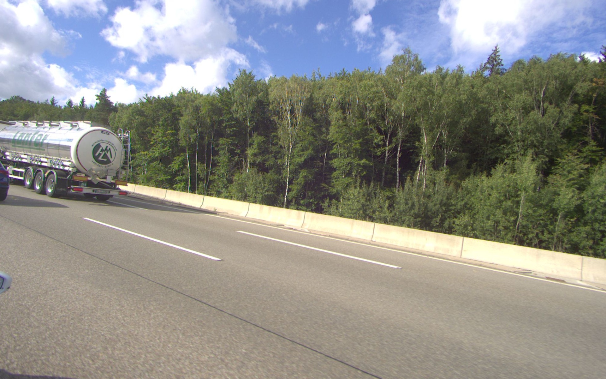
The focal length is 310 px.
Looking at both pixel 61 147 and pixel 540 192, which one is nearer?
pixel 61 147

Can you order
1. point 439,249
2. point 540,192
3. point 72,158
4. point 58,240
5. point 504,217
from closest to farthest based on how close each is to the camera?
point 58,240, point 439,249, point 72,158, point 504,217, point 540,192

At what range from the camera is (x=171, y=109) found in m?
53.5

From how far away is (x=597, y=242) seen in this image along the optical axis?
24089mm

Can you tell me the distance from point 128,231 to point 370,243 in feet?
28.7

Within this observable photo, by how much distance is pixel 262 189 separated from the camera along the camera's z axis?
126 feet

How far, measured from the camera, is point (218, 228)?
11.5 metres

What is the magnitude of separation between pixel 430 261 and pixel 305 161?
32714mm

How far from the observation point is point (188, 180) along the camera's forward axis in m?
52.5

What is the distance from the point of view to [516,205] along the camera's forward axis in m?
25.6

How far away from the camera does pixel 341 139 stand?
33196 mm

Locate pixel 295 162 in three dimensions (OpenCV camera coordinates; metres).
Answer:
(-1.12, -4.14, 38.22)

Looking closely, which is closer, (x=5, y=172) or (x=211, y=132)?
(x=5, y=172)

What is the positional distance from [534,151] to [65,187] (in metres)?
35.8

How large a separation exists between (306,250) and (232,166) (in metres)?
39.3

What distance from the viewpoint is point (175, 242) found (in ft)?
25.5

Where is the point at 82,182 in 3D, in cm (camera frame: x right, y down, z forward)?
(-912, -63, 1281)

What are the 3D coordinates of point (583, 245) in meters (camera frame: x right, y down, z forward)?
(20.34, 3.34, 22.74)

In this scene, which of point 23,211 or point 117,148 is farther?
point 117,148

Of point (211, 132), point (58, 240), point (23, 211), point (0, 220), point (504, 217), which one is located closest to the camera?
point (58, 240)

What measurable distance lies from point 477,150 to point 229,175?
3496 centimetres

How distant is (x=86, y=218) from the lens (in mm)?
9772

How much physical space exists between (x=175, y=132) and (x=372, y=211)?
36.5 metres
